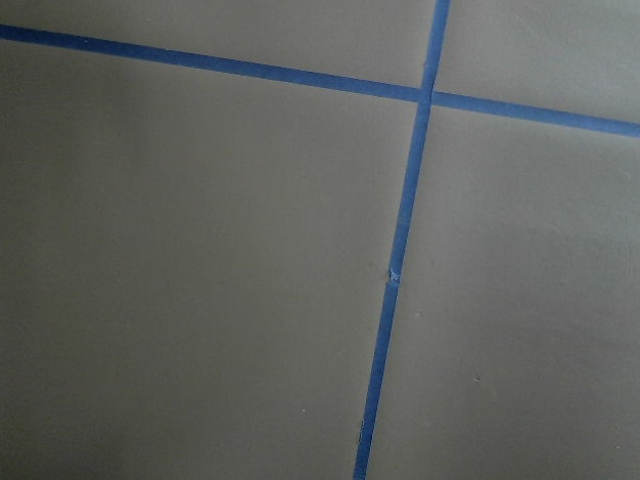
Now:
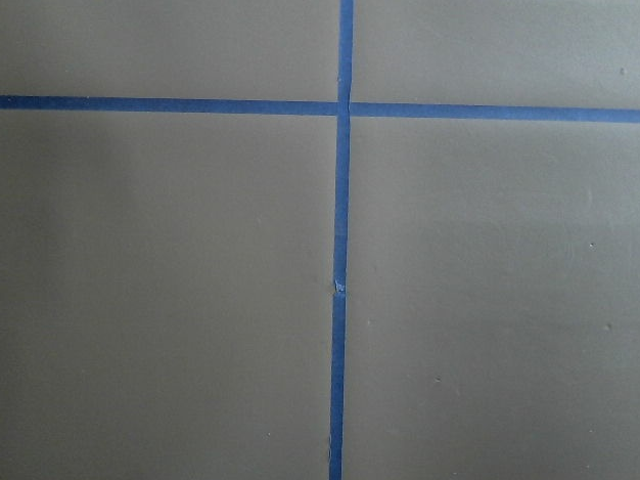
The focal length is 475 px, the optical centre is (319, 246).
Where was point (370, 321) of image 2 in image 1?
[419, 314]
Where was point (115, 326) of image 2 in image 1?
[165, 285]
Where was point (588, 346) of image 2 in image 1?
[629, 366]
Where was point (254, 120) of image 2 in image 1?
[332, 95]
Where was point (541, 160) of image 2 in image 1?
[615, 175]
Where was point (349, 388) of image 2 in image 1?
[388, 376]
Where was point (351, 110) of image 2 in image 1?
[433, 98]
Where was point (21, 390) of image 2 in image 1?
[64, 336]
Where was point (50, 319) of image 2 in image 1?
[101, 270]
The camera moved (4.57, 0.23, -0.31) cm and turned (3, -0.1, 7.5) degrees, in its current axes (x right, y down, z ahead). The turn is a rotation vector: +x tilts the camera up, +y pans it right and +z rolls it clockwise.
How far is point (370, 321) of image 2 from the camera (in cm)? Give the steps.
Match in image 1: (419, 314)
Lens distortion: small
Corrected for the turn = (419, 314) rotated by (-3, 0.1, -7.5) degrees = (430, 326)
Parallax in x = 430 - 370 = 60 px
Pixels from centre = 430 - 319 = 111 px
Depth = (focal length * move right - pixels from centre * move ahead) / parallax = (475 * 4.57 - 111 * (-0.31)) / 60 = (2170.75 - (-34.41)) / 60 = 2205.16 / 60 = 36.8 cm
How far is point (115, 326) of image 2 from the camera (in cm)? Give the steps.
Match in image 1: (165, 285)
Lens distortion: small
Corrected for the turn = (165, 285) rotated by (-3, 0.1, -7.5) degrees = (173, 330)
Parallax in x = 173 - 115 = 58 px
Pixels from centre = 173 - 319 = -146 px
Depth = (focal length * move right - pixels from centre * move ahead) / parallax = (475 * 4.57 - (-146) * (-0.31)) / 58 = (2170.75 - 45.26) / 58 = 2125.49 / 58 = 36.6 cm
